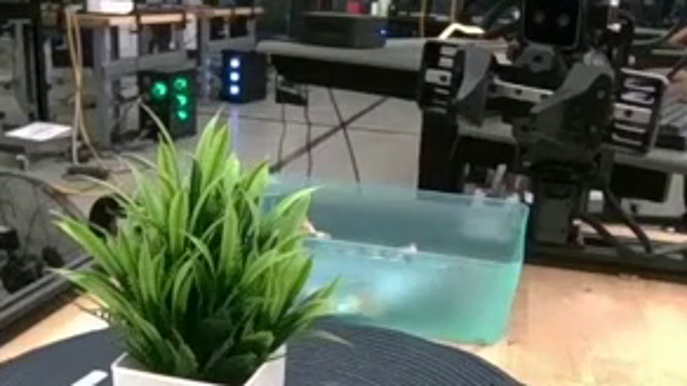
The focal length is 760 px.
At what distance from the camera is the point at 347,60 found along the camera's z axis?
127.3cm

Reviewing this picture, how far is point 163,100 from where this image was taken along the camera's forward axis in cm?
483.6

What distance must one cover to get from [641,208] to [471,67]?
1.884 ft

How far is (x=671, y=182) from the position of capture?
3.336 ft

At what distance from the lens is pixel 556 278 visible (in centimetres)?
71.7

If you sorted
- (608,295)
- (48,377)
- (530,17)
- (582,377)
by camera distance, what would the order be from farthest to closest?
(608,295) → (530,17) → (582,377) → (48,377)

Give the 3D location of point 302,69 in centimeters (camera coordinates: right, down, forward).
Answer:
(-7.1, -20.9, 134.0)

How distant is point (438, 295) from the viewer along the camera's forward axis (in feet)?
1.868

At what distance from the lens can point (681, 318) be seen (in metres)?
0.639

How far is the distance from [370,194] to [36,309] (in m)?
0.333

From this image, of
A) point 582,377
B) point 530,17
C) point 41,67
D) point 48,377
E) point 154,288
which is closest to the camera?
point 154,288

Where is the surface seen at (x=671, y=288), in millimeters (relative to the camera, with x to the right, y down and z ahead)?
(309, 90, 710)

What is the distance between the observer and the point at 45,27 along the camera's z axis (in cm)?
417.0

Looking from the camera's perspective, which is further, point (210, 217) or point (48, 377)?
point (48, 377)

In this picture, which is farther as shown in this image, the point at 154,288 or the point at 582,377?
the point at 582,377

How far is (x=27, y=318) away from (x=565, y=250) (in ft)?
1.615

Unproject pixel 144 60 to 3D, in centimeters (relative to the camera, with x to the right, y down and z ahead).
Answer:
(-120.1, -79.1, 469.4)

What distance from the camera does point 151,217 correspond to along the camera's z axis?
1.120ft

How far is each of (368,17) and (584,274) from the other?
727 millimetres

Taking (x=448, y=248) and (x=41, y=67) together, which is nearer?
(x=448, y=248)

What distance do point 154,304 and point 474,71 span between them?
0.323 metres

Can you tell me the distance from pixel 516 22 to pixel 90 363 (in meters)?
0.402

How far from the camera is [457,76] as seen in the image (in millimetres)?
601
